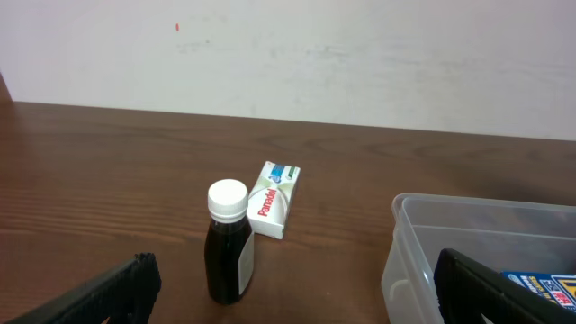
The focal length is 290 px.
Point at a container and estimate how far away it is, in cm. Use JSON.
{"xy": [515, 235], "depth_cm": 26.5}
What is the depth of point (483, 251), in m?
0.274
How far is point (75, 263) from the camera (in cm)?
28.4
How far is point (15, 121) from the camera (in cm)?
53.0
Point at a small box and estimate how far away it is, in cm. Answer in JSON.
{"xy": [271, 197], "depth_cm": 34.7}
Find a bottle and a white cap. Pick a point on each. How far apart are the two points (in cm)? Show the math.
Bottle: pixel (229, 247), depth ≈ 22.3 cm
White cap: pixel (227, 192), depth ≈ 21.8 cm
Difference in the image plane ≈ 4.3 cm
Depth difference = 22.3 - 21.8 = 0.5 cm
Total distance = sqrt(difference in the image plane^2 + depth difference^2) = sqrt(4.3^2 + 0.5^2) = 4.3 cm
